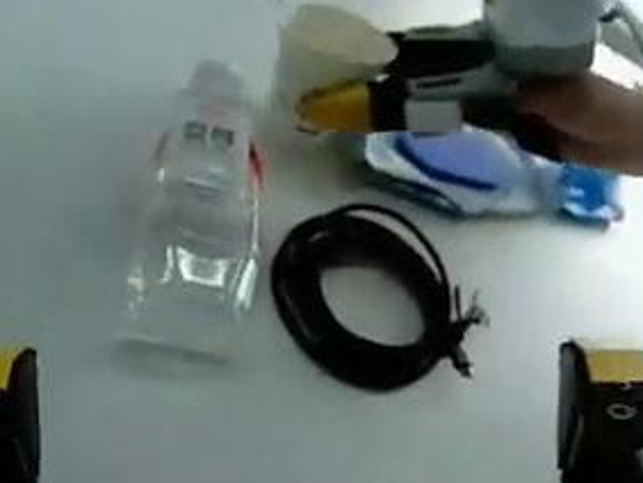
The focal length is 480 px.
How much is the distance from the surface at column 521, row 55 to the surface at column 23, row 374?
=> approx. 270mm
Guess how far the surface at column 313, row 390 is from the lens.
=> approx. 225mm
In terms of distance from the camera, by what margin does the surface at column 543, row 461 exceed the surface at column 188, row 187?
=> approx. 49mm
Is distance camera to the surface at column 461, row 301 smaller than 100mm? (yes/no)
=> no
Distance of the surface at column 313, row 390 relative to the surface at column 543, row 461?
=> approx. 153mm
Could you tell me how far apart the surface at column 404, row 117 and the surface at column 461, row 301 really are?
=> approx. 124mm
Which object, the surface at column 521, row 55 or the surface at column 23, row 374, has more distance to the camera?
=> the surface at column 521, row 55
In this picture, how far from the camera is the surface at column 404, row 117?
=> approx. 269mm
